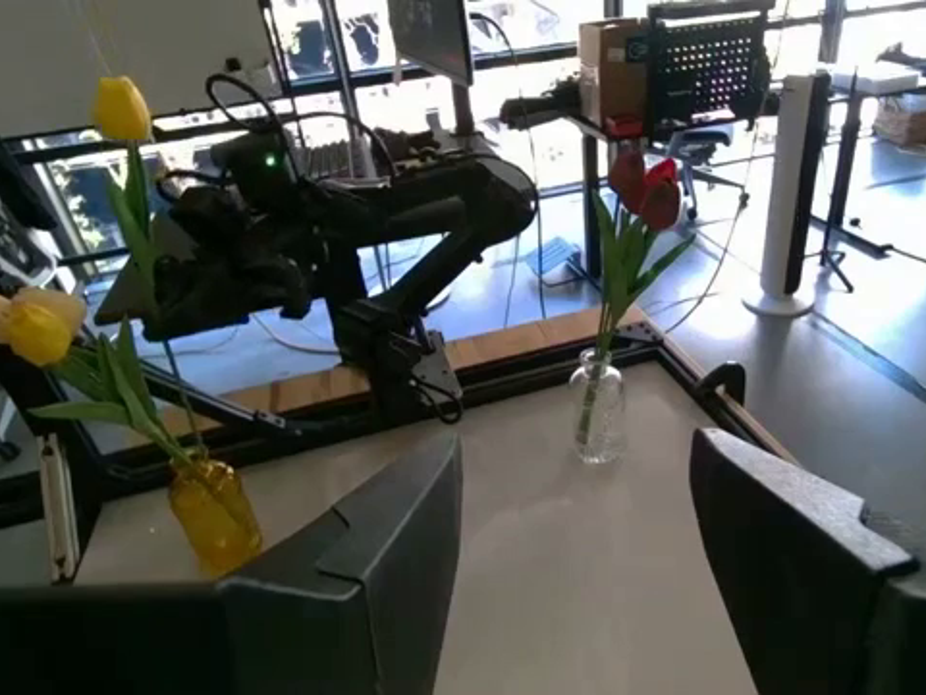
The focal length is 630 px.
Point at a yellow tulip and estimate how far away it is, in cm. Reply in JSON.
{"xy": [122, 114], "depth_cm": 43.9}
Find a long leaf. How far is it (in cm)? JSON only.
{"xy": [66, 412], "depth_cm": 46.5}
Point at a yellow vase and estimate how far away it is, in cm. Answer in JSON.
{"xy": [207, 499], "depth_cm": 58.0}
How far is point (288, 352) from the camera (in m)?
2.647
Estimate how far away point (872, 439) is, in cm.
193.5
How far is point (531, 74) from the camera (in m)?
3.481
